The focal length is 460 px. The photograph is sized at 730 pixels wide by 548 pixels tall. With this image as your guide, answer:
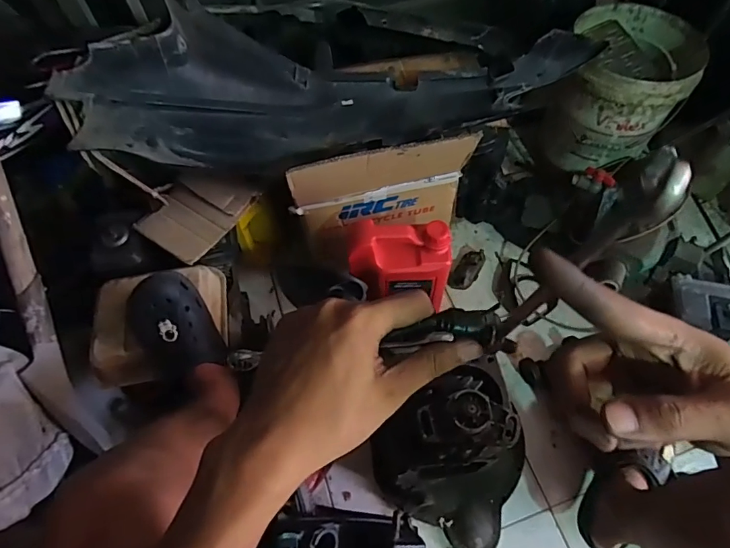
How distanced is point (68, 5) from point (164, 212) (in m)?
0.493

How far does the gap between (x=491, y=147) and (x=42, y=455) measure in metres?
1.184

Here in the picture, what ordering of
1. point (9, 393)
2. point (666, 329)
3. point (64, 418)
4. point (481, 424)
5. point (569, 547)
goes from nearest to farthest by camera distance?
1. point (666, 329)
2. point (481, 424)
3. point (9, 393)
4. point (64, 418)
5. point (569, 547)

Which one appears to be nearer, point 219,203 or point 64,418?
point 64,418

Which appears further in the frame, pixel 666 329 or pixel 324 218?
pixel 324 218

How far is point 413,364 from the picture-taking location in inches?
10.75

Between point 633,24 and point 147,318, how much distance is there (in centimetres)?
138.3

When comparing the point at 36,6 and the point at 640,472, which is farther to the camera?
the point at 36,6

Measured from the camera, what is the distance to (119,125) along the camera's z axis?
0.769m

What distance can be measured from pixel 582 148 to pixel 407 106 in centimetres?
56.4

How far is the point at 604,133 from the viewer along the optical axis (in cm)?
115.7

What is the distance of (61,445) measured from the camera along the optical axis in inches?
29.34

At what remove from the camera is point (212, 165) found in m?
0.794

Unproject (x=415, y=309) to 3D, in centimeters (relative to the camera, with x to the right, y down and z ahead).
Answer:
(3.1, 2.2, 27.8)

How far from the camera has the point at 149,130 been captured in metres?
0.778

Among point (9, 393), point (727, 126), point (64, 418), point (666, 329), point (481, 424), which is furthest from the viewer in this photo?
point (727, 126)

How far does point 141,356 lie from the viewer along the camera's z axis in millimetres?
788

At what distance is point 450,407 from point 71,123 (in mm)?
731

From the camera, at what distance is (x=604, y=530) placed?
75.0 cm

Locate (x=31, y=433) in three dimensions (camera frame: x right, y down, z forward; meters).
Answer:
(-0.479, 0.229, 0.680)

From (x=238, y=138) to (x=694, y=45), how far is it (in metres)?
1.144

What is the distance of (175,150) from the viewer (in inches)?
31.30

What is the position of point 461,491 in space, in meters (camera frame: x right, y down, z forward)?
(0.190, 0.426, 0.896)
